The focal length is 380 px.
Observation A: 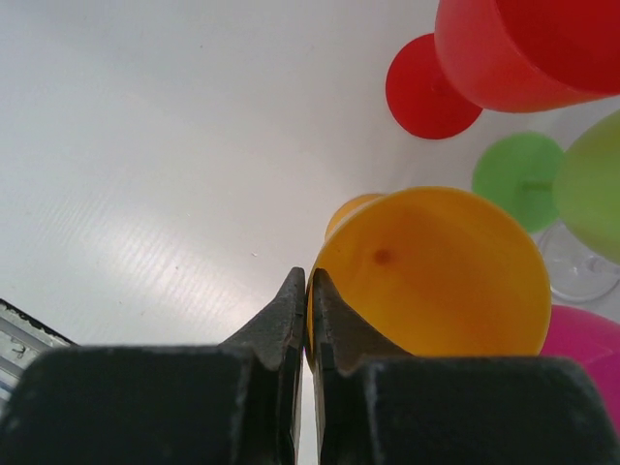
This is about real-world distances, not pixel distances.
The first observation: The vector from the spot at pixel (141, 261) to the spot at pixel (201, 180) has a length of 80 mm.
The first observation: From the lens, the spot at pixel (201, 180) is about 287 mm away.
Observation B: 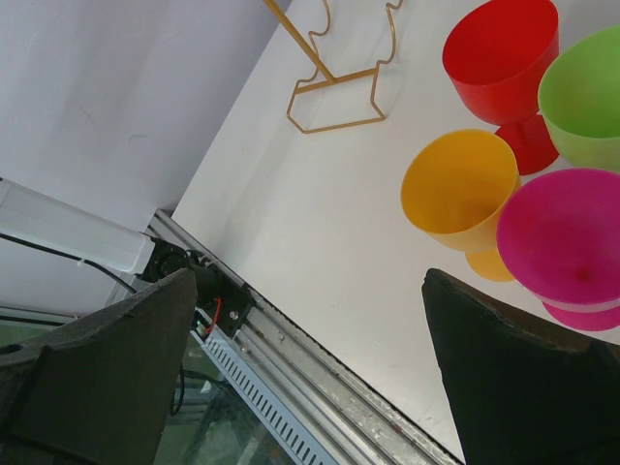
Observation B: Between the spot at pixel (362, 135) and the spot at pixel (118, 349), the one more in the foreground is the spot at pixel (118, 349).
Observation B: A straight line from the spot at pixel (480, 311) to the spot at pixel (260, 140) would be 656 mm long.
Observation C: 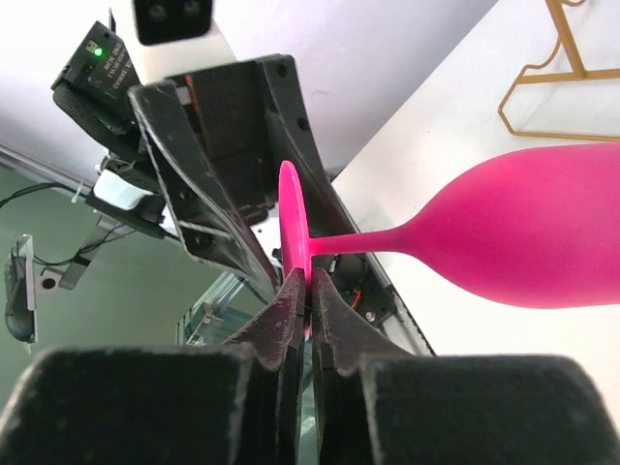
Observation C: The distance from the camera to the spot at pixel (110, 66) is 245 mm.
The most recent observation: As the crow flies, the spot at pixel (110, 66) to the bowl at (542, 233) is 267 mm.
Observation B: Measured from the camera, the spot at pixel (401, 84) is 551 mm away.
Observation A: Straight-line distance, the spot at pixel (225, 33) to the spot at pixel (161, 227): 152 mm.
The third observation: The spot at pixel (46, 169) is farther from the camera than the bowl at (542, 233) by 516 mm.
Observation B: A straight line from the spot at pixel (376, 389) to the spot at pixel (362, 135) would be 351 mm long.
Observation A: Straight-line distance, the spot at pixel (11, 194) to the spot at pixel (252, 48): 217 mm.
